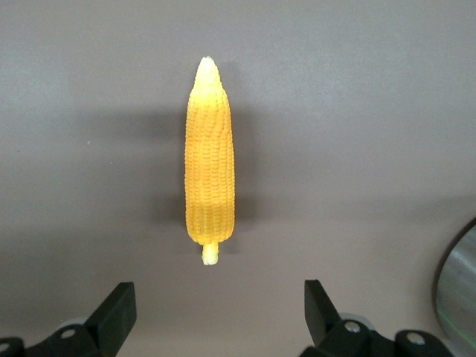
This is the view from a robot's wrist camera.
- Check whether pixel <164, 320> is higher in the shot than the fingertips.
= no
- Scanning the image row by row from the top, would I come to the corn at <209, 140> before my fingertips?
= yes
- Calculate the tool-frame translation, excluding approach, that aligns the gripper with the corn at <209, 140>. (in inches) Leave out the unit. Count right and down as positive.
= (-0.6, -3.3)
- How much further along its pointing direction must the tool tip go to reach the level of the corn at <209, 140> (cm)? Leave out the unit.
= 11.2
